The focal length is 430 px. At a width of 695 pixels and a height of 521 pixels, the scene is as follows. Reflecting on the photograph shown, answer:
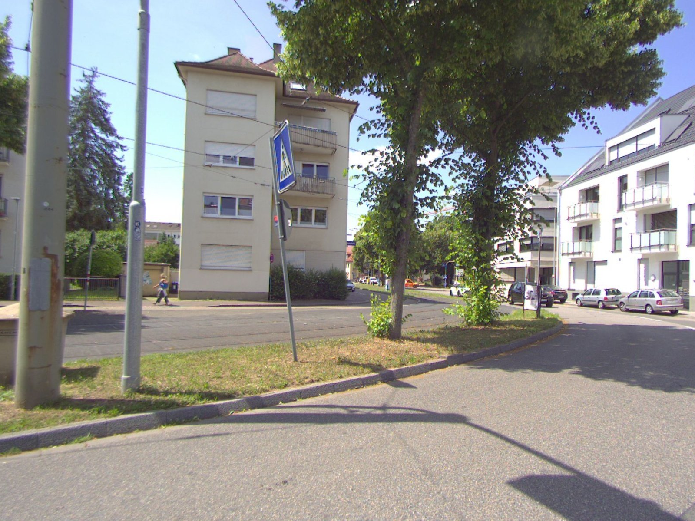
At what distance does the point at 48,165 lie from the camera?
4192 mm

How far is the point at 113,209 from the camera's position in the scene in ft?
142

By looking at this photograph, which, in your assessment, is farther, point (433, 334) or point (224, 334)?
point (224, 334)

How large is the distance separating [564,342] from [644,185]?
81.9ft

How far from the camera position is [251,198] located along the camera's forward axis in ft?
86.9

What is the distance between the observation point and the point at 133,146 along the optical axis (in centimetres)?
461

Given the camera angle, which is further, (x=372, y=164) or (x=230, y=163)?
(x=230, y=163)

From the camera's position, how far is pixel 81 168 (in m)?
39.7

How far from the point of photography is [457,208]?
12.3m

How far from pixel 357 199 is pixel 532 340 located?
512 cm

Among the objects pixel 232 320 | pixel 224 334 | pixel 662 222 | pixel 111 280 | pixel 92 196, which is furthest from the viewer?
pixel 92 196

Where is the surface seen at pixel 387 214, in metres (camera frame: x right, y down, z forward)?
(0.81, -0.89, 8.56)

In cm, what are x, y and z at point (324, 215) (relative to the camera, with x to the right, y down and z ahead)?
(-157, -300, 3019)

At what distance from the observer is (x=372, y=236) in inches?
362

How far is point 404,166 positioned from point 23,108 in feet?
20.7

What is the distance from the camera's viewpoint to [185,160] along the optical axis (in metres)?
25.9

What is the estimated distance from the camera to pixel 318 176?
2848 centimetres

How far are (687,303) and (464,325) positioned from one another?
889 inches

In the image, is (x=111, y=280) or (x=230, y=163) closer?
(x=230, y=163)

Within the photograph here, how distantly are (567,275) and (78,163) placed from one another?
45702mm

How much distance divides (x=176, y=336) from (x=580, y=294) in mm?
29693

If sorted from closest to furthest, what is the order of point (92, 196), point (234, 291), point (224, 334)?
point (224, 334)
point (234, 291)
point (92, 196)

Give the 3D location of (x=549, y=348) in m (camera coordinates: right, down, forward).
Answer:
(4.15, 1.73, 8.64)
